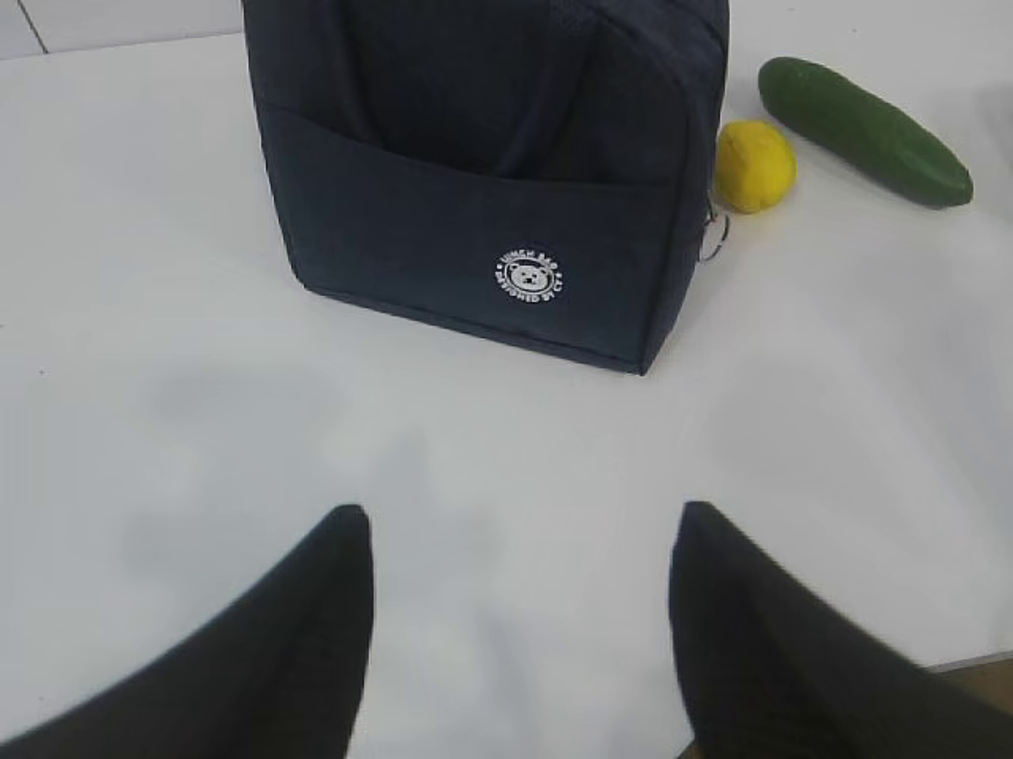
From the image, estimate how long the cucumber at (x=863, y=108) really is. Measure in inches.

6.6 in

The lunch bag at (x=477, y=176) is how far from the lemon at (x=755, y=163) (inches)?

8.6 in

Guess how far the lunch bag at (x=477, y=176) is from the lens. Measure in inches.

13.9 in

